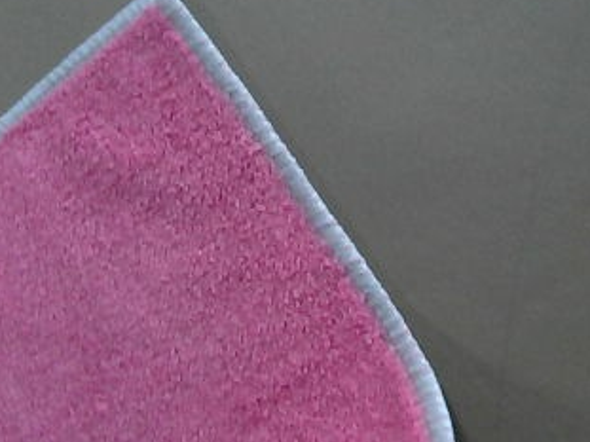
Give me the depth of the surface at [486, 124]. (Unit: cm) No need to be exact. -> around 24 centimetres
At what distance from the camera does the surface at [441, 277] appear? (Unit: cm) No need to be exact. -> around 24 centimetres
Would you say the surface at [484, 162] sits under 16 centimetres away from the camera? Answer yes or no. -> no
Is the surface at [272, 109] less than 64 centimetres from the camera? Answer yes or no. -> yes
